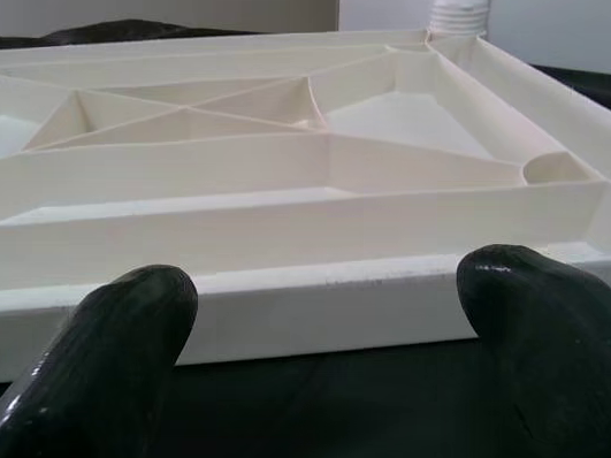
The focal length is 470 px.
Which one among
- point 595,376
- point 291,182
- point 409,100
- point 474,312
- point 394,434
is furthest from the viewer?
point 409,100

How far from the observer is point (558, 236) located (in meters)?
0.17

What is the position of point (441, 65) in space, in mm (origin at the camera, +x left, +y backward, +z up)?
(-96, -334, 117)

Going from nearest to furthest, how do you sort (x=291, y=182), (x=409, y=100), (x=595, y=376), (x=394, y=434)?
(x=595, y=376) < (x=394, y=434) < (x=291, y=182) < (x=409, y=100)

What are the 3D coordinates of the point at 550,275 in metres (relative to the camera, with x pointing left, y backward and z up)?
(-0.040, -0.077, -0.008)

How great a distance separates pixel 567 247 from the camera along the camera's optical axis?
0.570 feet

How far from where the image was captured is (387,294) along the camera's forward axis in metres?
0.14

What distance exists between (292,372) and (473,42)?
0.34 meters

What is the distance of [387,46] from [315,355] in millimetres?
284

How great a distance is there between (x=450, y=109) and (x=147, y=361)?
28.4 cm

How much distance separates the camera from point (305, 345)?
0.476ft

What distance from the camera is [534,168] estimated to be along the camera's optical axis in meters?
0.20

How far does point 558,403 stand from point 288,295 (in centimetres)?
7.6

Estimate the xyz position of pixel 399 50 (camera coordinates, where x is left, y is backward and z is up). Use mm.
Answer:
(-71, -353, 135)

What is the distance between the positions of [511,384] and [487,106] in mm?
212

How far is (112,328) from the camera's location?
67mm

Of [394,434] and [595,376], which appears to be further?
[394,434]

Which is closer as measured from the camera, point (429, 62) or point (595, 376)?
point (595, 376)

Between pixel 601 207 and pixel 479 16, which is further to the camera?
pixel 479 16

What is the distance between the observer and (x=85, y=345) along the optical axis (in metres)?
0.06

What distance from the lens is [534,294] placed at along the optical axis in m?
0.08

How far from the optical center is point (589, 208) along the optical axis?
0.550ft

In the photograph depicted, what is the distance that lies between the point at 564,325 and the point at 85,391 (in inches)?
2.63
